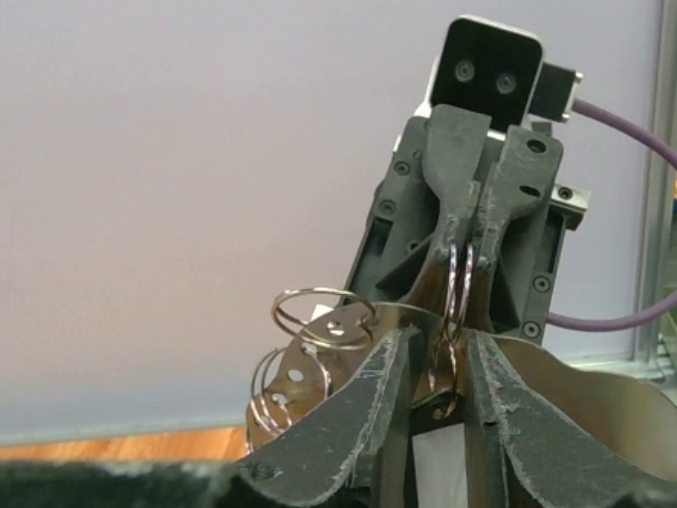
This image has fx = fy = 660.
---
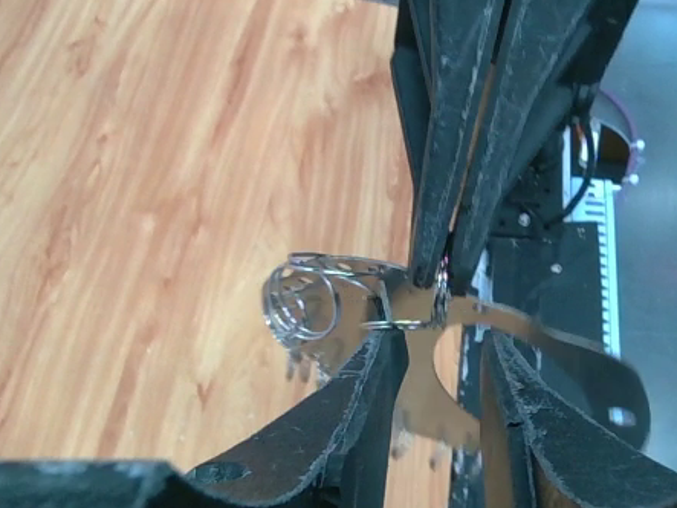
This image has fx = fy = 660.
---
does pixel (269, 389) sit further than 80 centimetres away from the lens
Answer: no
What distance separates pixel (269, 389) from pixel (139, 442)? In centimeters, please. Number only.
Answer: 10.5
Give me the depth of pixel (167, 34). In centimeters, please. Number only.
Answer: 75.6
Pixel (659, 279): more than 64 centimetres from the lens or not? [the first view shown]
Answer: yes
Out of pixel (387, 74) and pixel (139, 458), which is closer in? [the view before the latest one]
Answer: pixel (387, 74)
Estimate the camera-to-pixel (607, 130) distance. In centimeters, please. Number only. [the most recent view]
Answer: 62.7
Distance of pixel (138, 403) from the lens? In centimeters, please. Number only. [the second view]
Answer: 55.2
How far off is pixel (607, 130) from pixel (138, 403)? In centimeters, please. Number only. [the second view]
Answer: 49.3
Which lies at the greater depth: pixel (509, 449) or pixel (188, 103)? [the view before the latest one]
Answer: pixel (188, 103)
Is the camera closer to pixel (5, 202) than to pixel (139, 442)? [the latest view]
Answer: no
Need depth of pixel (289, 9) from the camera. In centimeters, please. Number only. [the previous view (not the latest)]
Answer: 71.5
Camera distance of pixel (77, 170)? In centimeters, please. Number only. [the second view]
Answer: 67.5
